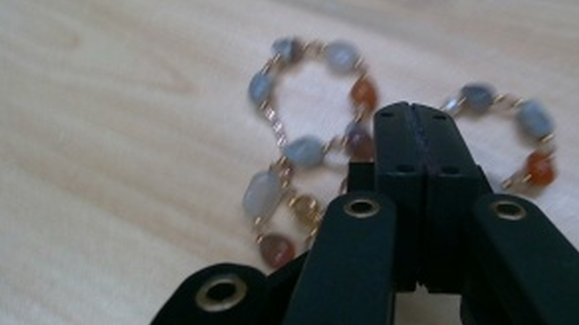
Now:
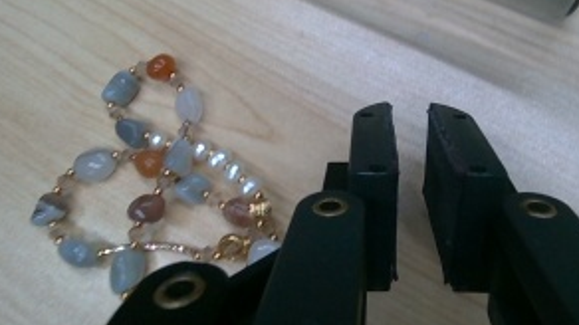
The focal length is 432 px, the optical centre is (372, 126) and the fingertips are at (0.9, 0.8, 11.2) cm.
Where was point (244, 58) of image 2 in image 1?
[170, 29]
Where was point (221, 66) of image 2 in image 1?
[147, 36]
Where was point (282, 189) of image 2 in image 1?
[189, 136]
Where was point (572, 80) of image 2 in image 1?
[457, 29]
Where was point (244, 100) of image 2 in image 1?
[166, 60]
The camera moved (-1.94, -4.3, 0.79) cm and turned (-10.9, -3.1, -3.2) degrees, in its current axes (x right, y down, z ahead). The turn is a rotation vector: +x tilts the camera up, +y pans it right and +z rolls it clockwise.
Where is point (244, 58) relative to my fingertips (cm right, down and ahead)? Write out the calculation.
In image 1: (170, 29)
Lens distortion: small
Corrected for the turn = (170, 29) rotated by (10.9, 3.1, 3.2) degrees = (194, -70)
Parallax in y = -70 - 58 = -128 px
Pixels from centre = -70 - 126 = -196 px
Depth = (focal length * move down - pixels from centre * move ahead) / parallax = (432 * (-4.3) - (-196) * 0.79) / (-128) = (-1857.6 - (-154.84)) / (-128) = -1702.76 / (-128) = 13.3 cm
Right of the camera = (x - centre x) * depth / focal length = (244 - 372) * 13.3 / 432 = -3.9 cm
Down from the camera = (y - centre y) * depth / focal length = (58 - 126) * 13.3 / 432 = -2.1 cm
From the fingertips = (right, down, depth) - fingertips = (-3.9, -2.1, 13.3) - (0.9, 0.8, 11.2) = (-4.8, -2.9, 2.1) cm
Between the fingers? no
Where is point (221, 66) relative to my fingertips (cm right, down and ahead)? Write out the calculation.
In image 1: (147, 36)
Lens distortion: small
Corrected for the turn = (147, 36) rotated by (10.9, 3.1, 3.2) degrees = (171, -63)
Parallax in y = -63 - 66 = -129 px
Pixels from centre = -63 - 126 = -189 px
Depth = (focal length * move down - pixels from centre * move ahead) / parallax = (432 * (-4.3) - (-189) * 0.79) / (-129) = (-1857.6 - (-149.31)) / (-129) = -1708.29 / (-129) = 13.2 cm
Right of the camera = (x - centre x) * depth / focal length = (221 - 372) * 13.2 / 432 = -4.6 cm
Down from the camera = (y - centre y) * depth / focal length = (66 - 126) * 13.2 / 432 = -1.8 cm
From the fingertips = (right, down, depth) - fingertips = (-4.6, -1.8, 13.2) - (0.9, 0.8, 11.2) = (-5.5, -2.6, 2.0) cm
Between the fingers? no
